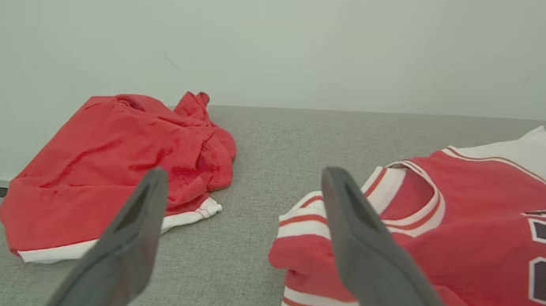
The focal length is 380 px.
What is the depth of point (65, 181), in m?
0.330
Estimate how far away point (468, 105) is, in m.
0.610
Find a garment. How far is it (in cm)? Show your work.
Position in the image: (122, 137)
Endpoints: (1, 203), (228, 133)
Size in the image = √((228 − 1)² + (203 − 133)²) = 238 px
True size ≈ 21.4 cm
Depth = focal length × true size / size in the image = 380 × 21.4 / 238 = 34.2 cm
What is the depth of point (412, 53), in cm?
59.1
